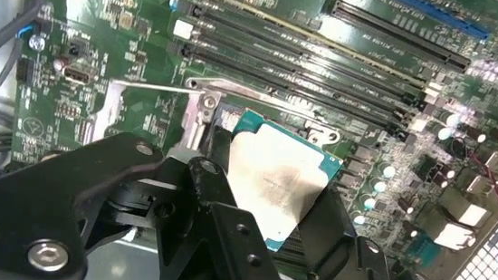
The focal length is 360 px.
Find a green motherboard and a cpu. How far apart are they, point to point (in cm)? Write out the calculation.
Green motherboard: at (140, 112), depth: about 22.1 cm
Cpu: at (281, 179), depth: about 14.4 cm
Gap across the image: about 9.1 cm
Depth gap = 22.1 - 14.4 = 7.7 cm
Straight-line distance = sqrt(gap across the image^2 + depth gap^2) = sqrt(9.1^2 + 7.7^2) = 11.9 cm
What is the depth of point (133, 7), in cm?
19.4
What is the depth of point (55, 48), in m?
0.200
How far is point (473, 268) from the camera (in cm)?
24.1
